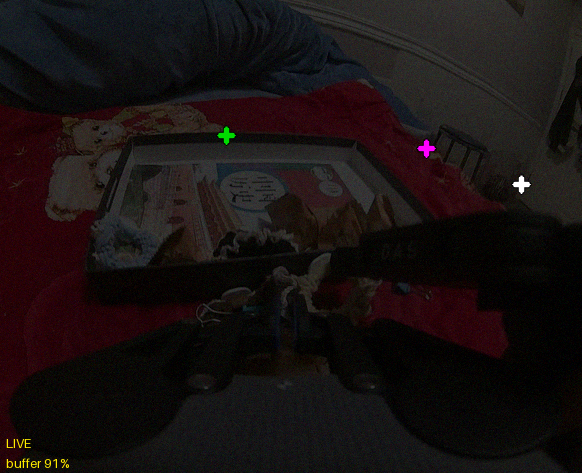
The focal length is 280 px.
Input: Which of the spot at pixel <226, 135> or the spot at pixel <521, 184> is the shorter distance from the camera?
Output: spot at pixel <226, 135>
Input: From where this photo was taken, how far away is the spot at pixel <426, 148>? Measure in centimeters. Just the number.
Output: 54.4
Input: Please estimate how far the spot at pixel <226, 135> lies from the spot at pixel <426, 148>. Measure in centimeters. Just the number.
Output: 43.6
